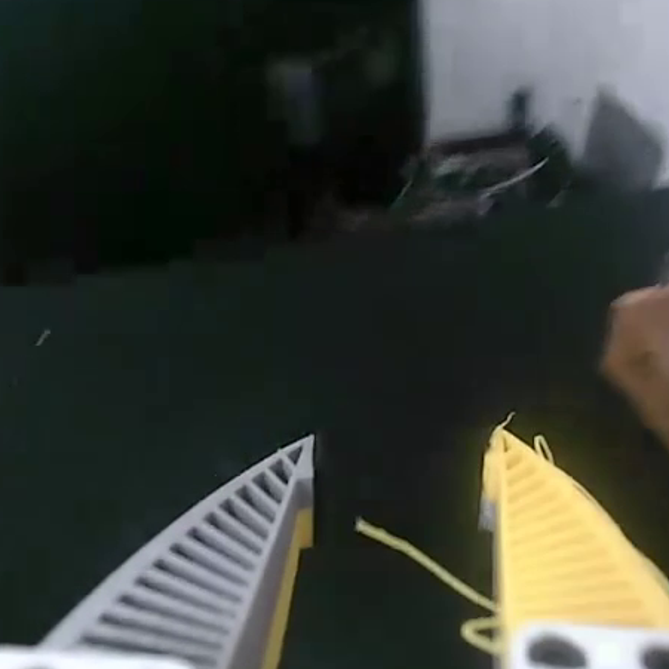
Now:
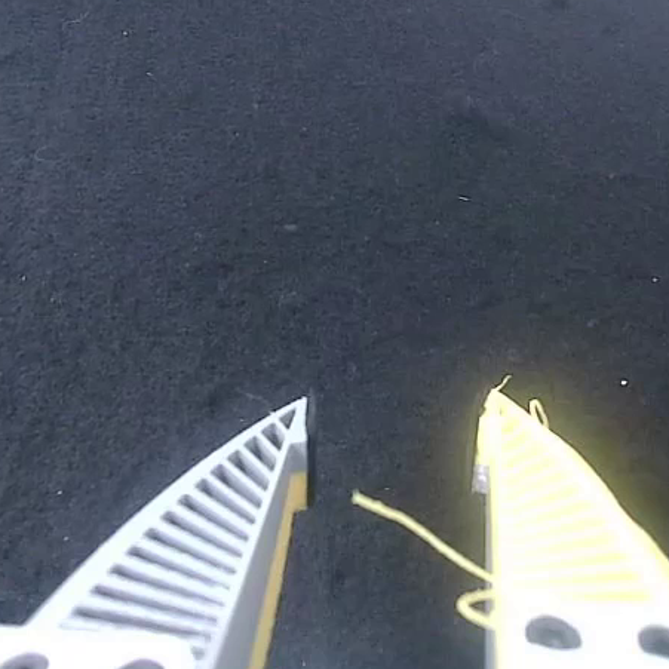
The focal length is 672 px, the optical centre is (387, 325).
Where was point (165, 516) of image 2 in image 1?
on the gripper
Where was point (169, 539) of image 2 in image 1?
on the gripper
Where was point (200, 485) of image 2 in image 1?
on the gripper
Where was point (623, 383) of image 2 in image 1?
hidden
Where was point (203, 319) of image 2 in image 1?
hidden
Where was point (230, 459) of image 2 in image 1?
on the gripper
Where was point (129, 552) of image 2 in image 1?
on the gripper
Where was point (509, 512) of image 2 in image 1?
on the gripper
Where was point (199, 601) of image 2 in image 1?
on the gripper
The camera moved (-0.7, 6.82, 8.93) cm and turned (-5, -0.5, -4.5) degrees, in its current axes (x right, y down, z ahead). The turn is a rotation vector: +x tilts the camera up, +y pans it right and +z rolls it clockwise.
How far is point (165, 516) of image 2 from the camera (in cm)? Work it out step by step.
In image 1: it moves with the camera, so can't triangulate
Estimated depth ≈ 10.1 cm
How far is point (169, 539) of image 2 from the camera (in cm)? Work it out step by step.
In image 1: it moves with the camera, so can't triangulate
Estimated depth ≈ 9.7 cm
